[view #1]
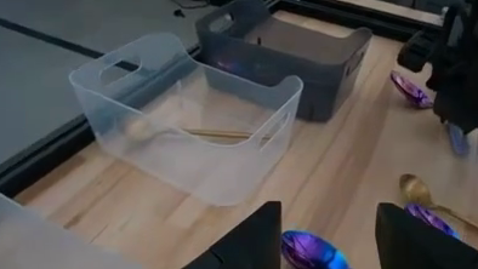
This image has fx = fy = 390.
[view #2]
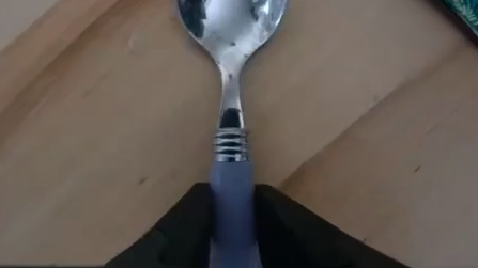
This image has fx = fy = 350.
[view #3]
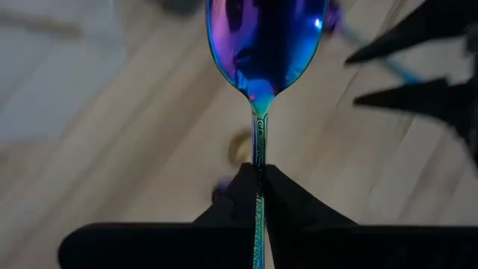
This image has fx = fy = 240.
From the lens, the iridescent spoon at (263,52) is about 10.0 centimeters away.
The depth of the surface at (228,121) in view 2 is 10.3 centimeters.
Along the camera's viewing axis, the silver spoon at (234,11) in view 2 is 10.3 centimeters out.
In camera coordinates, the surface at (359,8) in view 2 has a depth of 11.6 centimeters.
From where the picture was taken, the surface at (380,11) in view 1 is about 73.1 centimeters away.
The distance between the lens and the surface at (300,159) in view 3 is 25.7 centimeters.
